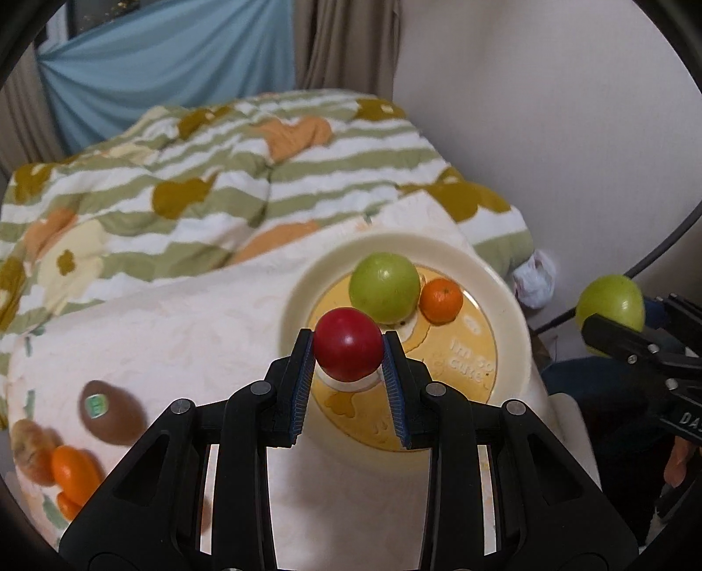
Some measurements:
What distance separates the desk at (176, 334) from the camera? I need it in cm.
It's 19.6cm away.
will need to grip the red fruit, how wide is it
I need it in cm.
2.9cm or so.
How far does the small green apple lie from the point of view of this shot? I need it in cm.
Depth: 18.3cm.
What's the z-distance of the red fruit from the camera? I need it in cm.
10.3cm.
Give me the depth of the plate. I need it in cm.
The camera is 20.3cm from the plate.
